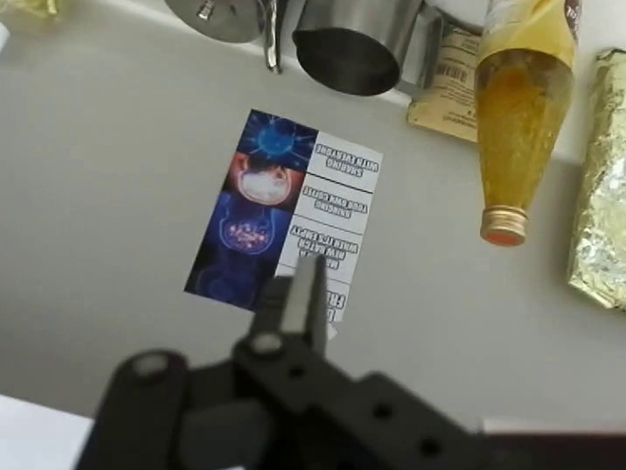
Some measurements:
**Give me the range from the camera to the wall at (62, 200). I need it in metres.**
about 0.524m

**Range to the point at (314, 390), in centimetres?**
about 10.4cm

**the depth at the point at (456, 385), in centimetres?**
about 54.9cm

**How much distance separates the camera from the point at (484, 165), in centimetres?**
about 45.9cm

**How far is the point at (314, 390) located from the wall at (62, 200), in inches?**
about 18.4in

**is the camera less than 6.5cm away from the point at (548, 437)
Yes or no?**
no

